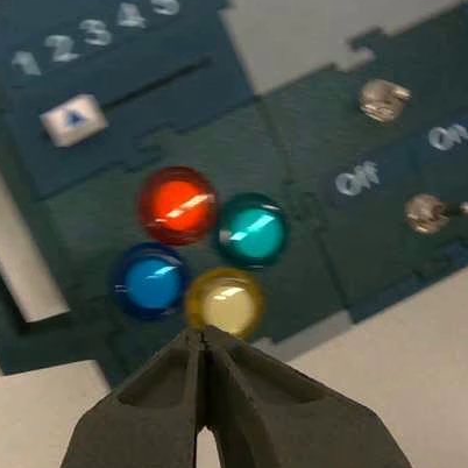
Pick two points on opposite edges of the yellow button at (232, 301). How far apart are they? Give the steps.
Physical size ≈ 3.4 cm
Edges: (186, 291), (263, 309)
Apparent size = √((263 − 186)² + (309 − 291)²) = 79 px
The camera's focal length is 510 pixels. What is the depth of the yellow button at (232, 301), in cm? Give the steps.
Distance from the camera = focal length × physical size ÷ apparent size = 510 × 3.4 ÷ 79 = 21.9 cm
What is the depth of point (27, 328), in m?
0.215
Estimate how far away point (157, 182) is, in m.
0.206
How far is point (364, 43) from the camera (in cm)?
21.4
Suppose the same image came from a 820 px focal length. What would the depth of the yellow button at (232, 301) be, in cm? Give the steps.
Distance from the camera = focal length × physical size ÷ apparent size = 820 × 3.4 ÷ 79 = 35.3 cm
